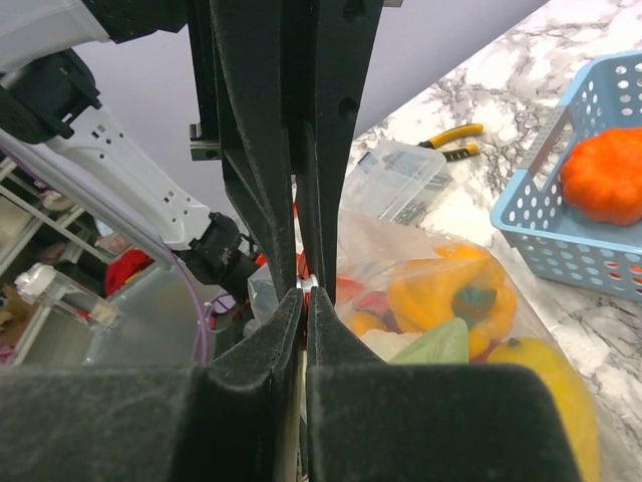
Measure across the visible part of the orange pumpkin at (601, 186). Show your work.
Physical size: about 7.4 cm
Edges: (601, 134), (601, 221)
Apparent size = 221 - 134 = 87 px
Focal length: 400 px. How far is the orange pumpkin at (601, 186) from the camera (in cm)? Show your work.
Distance from the camera = focal length * physical size / apparent size = 400 * 7.4 / 87 = 34.0 cm
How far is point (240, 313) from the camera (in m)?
0.602
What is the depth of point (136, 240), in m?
0.829
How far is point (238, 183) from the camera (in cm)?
19.0
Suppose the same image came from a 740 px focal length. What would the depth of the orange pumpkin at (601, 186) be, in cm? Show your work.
Distance from the camera = focal length * physical size / apparent size = 740 * 7.4 / 87 = 62.9 cm
